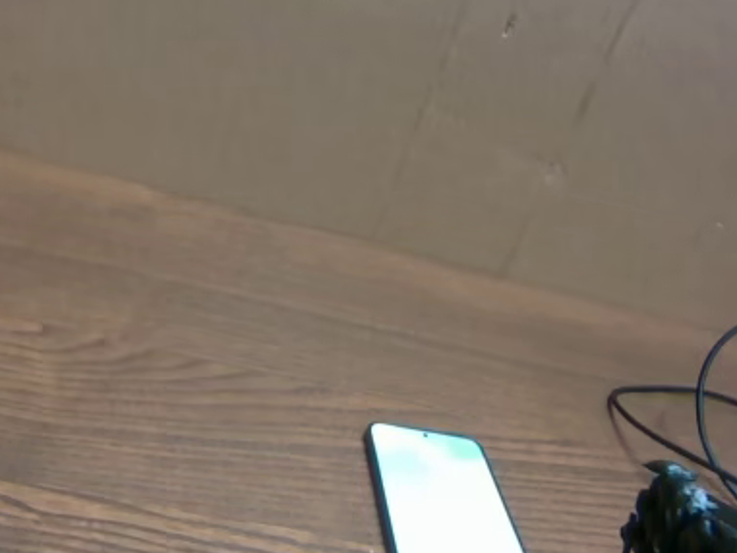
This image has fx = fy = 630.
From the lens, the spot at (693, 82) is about 62.5 cm away.
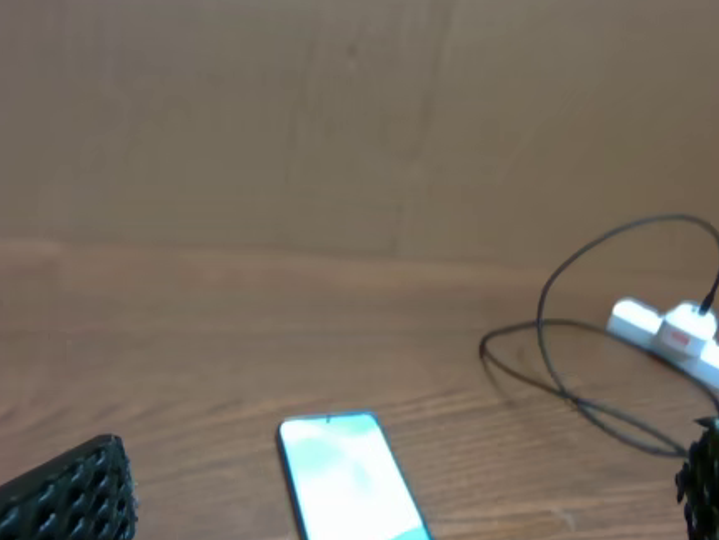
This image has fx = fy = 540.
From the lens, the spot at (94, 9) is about 49.6 cm away.
